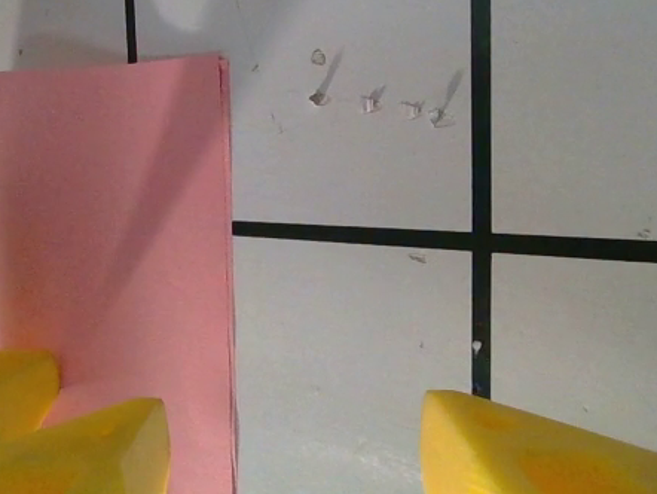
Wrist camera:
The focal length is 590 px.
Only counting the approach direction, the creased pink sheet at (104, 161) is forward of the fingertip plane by 100 mm.
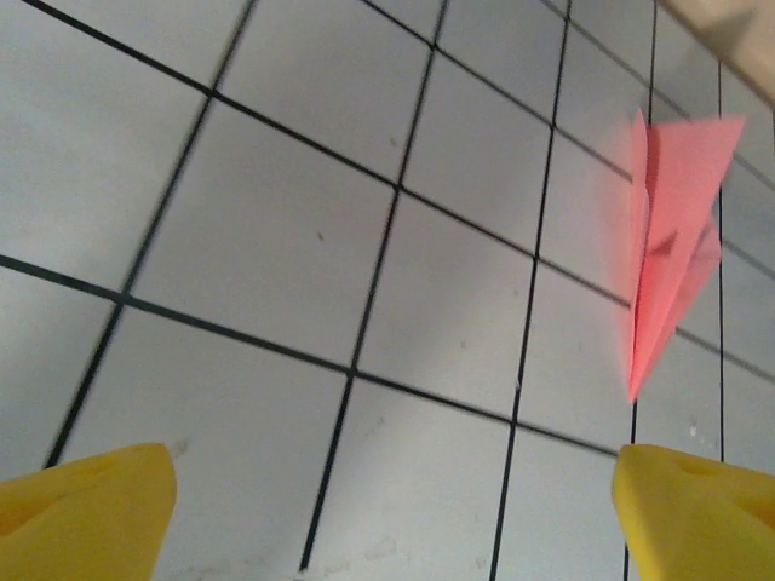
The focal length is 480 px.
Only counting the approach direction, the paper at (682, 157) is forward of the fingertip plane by 268 mm.
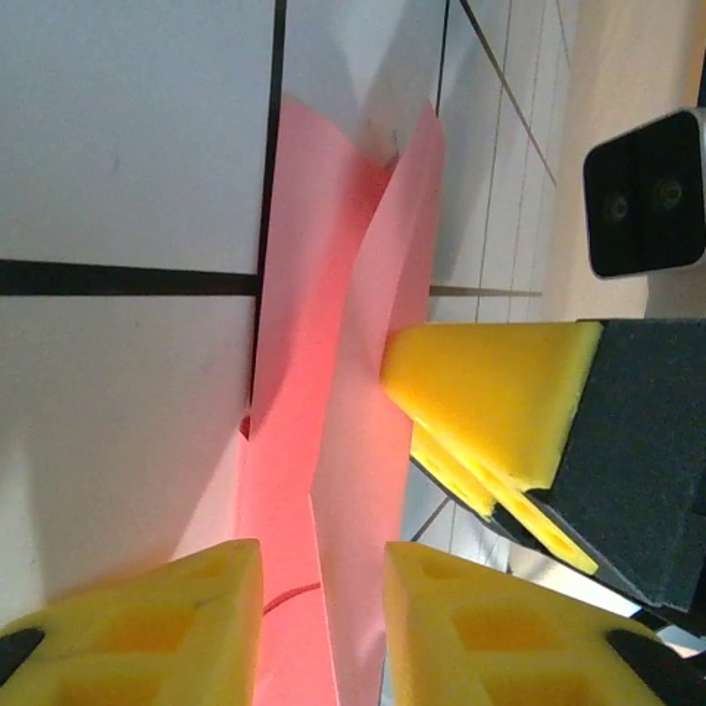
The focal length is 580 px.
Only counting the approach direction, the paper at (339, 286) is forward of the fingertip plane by 61 mm.
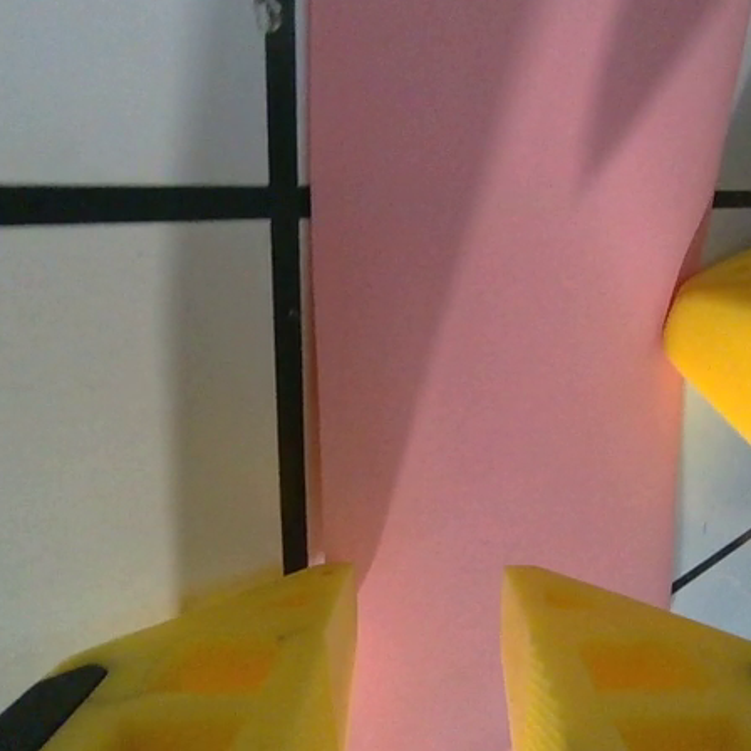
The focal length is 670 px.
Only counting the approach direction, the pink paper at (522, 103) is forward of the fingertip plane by 39 mm.
